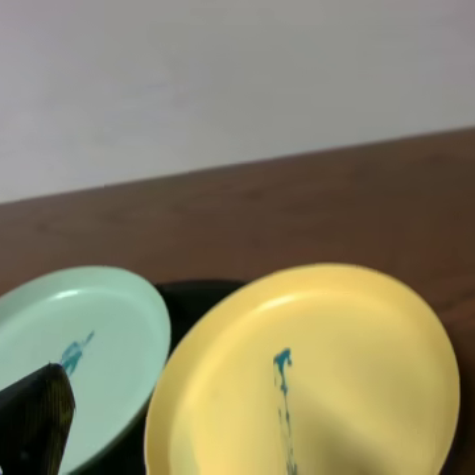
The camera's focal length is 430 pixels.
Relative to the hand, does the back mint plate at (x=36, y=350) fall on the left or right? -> Left, no doubt.
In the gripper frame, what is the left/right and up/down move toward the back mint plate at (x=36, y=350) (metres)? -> To line the gripper up with the back mint plate at (x=36, y=350) in its own frame, it should move 0.183 metres to the left and 0.148 metres down.
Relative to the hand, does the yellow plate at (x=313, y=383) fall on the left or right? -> Right, no doubt.
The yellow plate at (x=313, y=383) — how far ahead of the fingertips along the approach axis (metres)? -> Roughly 0.123 metres.
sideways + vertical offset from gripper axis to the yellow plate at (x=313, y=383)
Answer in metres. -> To center the yellow plate at (x=313, y=383) on the tool axis, the gripper moves 0.025 metres to the right and 0.114 metres down.
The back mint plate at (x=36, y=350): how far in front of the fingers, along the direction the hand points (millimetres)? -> The back mint plate at (x=36, y=350) is 191 millimetres ahead.
